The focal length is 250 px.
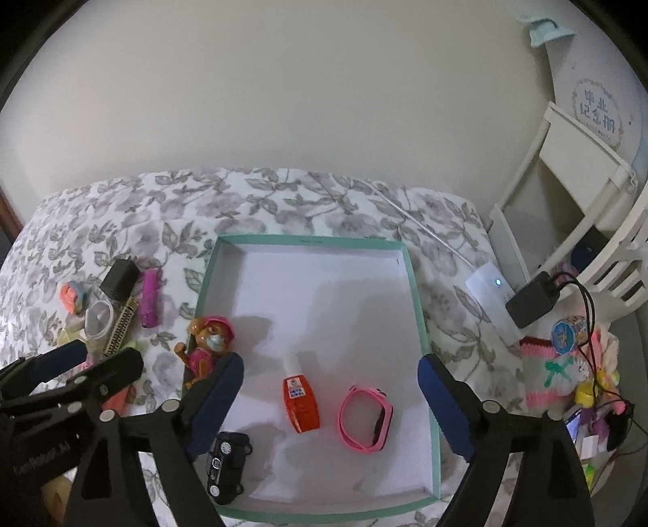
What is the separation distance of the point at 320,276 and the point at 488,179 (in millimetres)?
396

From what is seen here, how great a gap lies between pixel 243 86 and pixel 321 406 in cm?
45.4

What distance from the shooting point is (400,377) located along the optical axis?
9.14 inches

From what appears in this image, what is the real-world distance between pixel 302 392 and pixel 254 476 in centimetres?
9.7

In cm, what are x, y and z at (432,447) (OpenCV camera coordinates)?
(9.9, 15.4, 18.6)

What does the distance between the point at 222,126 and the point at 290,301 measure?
0.335 metres

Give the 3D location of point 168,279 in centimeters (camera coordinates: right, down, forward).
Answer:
(-20.1, -0.9, 26.8)

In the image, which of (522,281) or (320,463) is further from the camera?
(522,281)

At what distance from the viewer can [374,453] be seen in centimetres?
19.1

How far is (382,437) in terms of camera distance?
183mm

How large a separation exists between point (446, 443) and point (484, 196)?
45.9 cm

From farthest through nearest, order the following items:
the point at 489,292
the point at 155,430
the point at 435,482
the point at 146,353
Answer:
1. the point at 489,292
2. the point at 146,353
3. the point at 435,482
4. the point at 155,430

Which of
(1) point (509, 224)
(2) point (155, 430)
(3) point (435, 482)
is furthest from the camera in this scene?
(1) point (509, 224)

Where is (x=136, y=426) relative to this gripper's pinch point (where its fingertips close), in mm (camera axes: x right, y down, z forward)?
(-62, 8, -77)

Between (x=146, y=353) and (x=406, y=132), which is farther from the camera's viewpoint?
(x=406, y=132)

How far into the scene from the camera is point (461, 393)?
0.249ft

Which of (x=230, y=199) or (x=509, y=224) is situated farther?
(x=509, y=224)

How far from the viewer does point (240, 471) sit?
164 mm

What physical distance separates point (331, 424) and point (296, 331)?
0.099 meters

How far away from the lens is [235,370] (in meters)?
0.098

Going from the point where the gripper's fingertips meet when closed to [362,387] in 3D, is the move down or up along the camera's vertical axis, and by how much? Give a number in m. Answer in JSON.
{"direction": "down", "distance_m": 0.061}

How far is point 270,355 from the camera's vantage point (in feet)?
0.767

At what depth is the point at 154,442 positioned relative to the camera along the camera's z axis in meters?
0.048

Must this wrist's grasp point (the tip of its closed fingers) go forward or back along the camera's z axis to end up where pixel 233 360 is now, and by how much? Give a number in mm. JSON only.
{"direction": "back", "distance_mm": 31}

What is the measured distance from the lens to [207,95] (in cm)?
28.9

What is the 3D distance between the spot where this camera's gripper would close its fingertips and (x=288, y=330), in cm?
12.8

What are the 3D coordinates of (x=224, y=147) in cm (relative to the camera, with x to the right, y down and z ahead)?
(-18.9, -25.1, 37.3)
